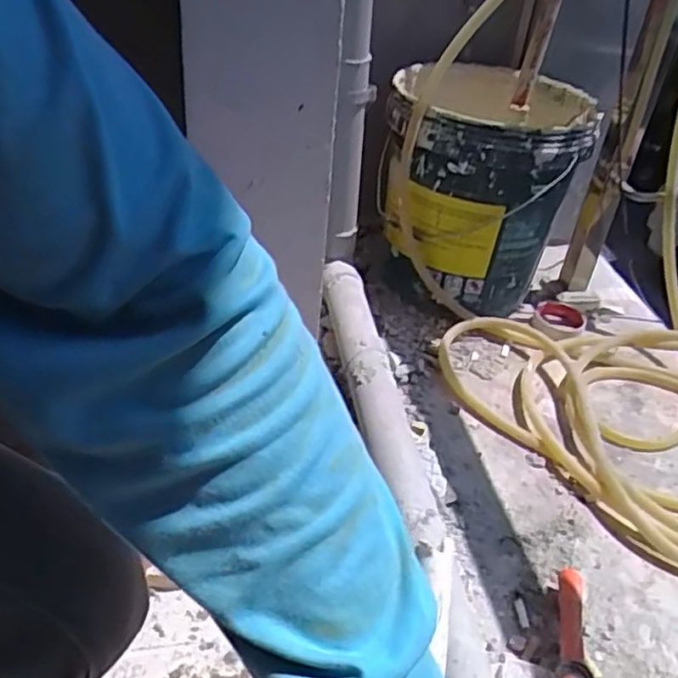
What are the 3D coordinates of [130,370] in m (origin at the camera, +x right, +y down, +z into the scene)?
(-0.078, 0.012, 0.247)

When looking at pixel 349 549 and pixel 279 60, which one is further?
pixel 279 60

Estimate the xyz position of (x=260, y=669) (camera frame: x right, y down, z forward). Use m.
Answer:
(-0.032, 0.134, 0.267)

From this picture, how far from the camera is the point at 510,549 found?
29.00 inches

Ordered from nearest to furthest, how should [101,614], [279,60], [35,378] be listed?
[35,378]
[101,614]
[279,60]

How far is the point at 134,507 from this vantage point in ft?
0.872

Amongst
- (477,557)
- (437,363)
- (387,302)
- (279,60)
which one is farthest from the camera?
(387,302)

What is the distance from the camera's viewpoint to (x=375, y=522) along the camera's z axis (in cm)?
28.0

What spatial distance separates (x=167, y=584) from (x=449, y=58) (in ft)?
2.681

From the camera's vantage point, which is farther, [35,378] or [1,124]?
[35,378]

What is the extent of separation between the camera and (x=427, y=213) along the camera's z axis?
97.3 cm

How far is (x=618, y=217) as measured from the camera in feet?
3.519

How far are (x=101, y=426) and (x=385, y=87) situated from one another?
0.859m

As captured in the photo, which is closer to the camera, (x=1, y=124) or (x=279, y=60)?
(x=1, y=124)

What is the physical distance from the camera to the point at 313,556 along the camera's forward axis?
262mm

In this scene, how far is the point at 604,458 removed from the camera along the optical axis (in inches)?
32.90

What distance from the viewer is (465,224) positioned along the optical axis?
3.117 ft

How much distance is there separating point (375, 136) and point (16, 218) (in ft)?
2.838

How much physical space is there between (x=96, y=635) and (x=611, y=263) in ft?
3.551

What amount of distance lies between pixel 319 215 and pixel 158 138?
46.3 centimetres

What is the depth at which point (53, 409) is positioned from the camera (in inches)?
9.97

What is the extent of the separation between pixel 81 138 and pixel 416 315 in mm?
860

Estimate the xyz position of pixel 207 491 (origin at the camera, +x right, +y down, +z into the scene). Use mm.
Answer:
(-52, 60, 260)
